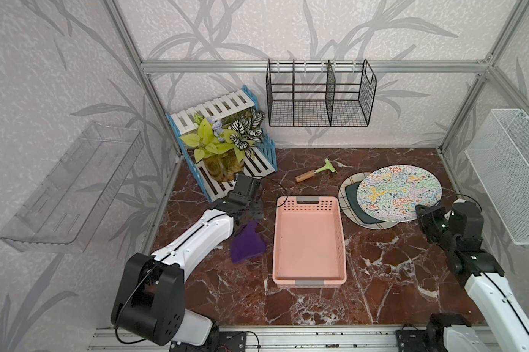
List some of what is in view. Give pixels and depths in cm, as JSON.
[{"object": "black wire basket", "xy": [298, 93], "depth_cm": 107.0}, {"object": "blue white slatted crate", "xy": [180, 121], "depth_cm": 92.7}, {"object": "potted plant glass vase", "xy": [221, 145], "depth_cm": 93.2}]
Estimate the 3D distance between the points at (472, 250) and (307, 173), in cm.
63.6
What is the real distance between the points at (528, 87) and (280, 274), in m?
0.936
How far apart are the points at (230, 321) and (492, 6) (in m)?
1.204
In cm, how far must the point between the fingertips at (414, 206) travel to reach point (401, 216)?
5.3
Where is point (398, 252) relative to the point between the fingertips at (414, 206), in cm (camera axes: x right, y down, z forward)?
-1.1, 16.4, 10.4
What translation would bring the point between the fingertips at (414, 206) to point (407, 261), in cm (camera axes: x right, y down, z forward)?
1.2, 19.0, 8.8
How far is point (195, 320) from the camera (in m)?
0.583
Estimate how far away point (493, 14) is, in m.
0.852
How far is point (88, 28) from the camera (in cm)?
75.2
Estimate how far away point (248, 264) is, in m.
0.894
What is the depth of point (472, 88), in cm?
103.3
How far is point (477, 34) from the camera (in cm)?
90.4
